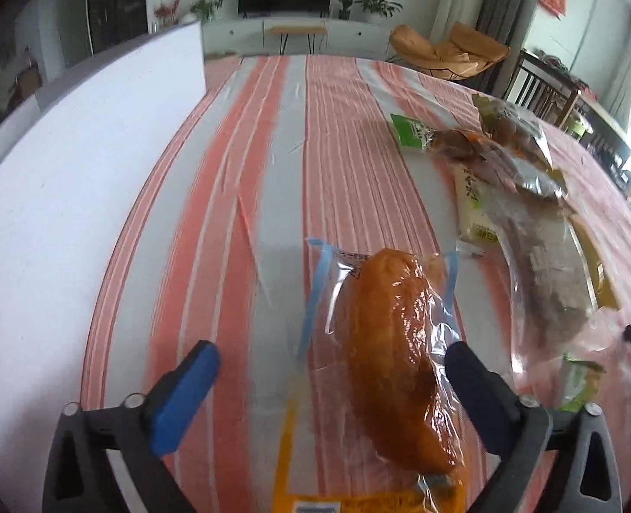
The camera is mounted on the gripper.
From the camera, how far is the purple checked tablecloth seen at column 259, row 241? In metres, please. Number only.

not visible

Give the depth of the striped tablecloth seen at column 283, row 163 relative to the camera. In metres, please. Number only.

0.194

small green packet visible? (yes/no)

yes

